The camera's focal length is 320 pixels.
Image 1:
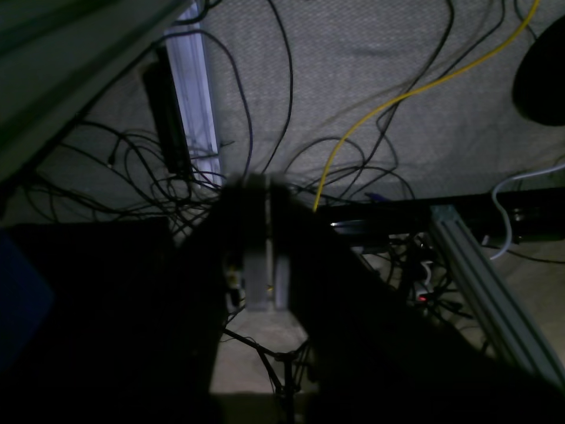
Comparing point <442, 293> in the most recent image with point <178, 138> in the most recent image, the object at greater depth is point <442, 293> in the most recent image.
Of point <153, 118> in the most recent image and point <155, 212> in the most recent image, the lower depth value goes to point <153, 118> in the most recent image.
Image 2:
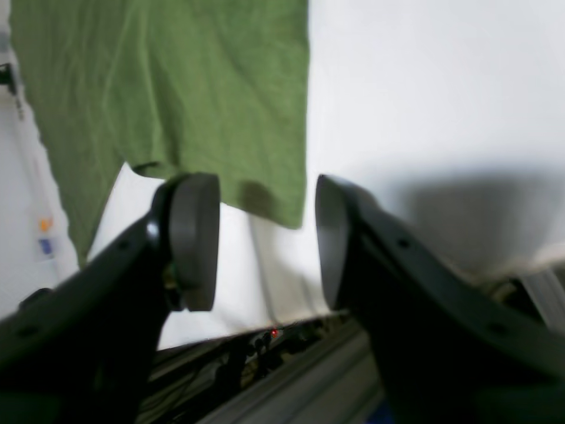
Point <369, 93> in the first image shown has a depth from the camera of 605 millimeters.
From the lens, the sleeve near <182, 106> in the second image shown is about 166 millimeters away.
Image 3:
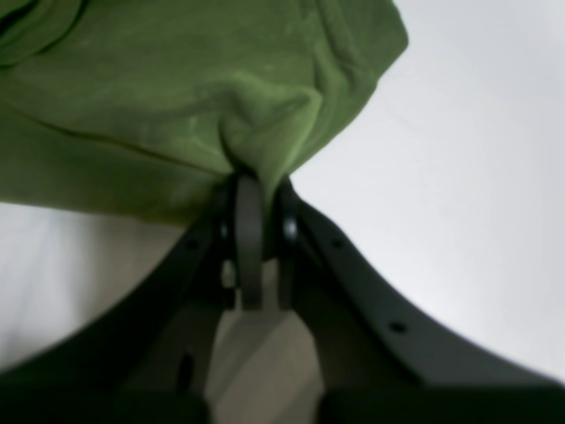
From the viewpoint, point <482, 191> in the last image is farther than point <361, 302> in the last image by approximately 60 millimeters.
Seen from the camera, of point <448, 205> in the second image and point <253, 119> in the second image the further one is point <253, 119> in the second image.
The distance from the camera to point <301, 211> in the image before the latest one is 123 millimeters.
